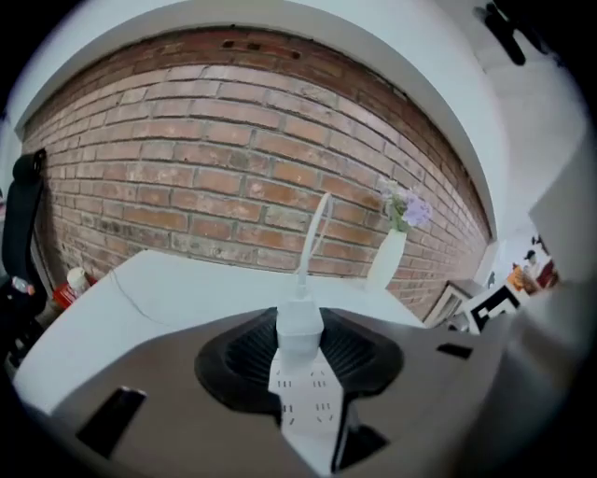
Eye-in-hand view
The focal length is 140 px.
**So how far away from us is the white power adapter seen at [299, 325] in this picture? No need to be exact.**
3 inches

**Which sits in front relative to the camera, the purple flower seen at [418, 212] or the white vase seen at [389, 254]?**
the purple flower

